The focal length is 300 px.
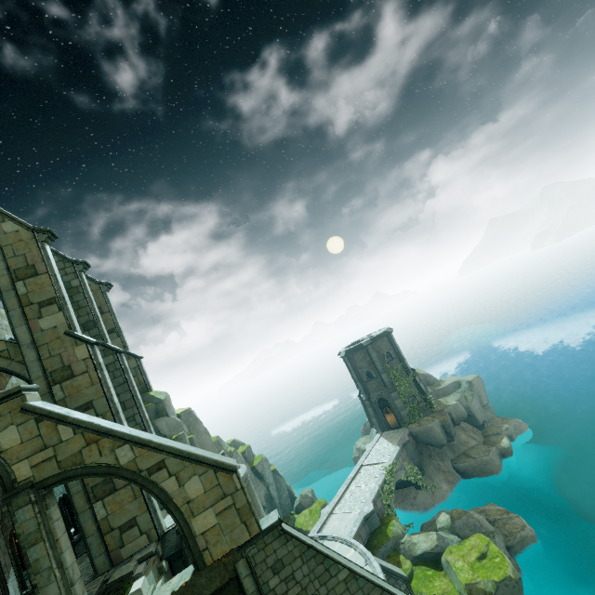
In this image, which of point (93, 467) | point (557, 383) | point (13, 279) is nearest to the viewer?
point (93, 467)

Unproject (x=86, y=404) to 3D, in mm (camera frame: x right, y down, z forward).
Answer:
(-9594, 4892, 13555)

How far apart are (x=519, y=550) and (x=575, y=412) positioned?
115ft

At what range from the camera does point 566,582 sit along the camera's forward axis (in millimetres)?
17625

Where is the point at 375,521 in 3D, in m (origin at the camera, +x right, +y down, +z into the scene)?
(5.50, 15.85, 21.09)

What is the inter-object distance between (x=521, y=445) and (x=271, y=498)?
25438mm

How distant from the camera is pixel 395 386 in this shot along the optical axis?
1284 inches

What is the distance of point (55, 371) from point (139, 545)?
27.7 feet

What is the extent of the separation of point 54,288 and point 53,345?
2753mm

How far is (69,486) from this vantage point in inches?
495

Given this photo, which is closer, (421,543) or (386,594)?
(386,594)

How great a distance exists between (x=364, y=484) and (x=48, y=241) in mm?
27963

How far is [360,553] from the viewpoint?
17.9 metres

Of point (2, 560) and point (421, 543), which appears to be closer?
point (2, 560)

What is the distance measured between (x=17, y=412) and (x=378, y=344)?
1192 inches

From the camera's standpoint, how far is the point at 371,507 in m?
21.5

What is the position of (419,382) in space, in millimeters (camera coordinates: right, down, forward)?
(13728, 9552, 33406)

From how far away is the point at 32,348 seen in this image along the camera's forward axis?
1357 cm

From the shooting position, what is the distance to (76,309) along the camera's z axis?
1827cm

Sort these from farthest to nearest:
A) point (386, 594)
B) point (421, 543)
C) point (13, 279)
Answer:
point (421, 543), point (13, 279), point (386, 594)

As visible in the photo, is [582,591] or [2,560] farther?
[582,591]

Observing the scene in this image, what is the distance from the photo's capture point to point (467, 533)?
20.0m

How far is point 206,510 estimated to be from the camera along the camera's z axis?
10039 mm
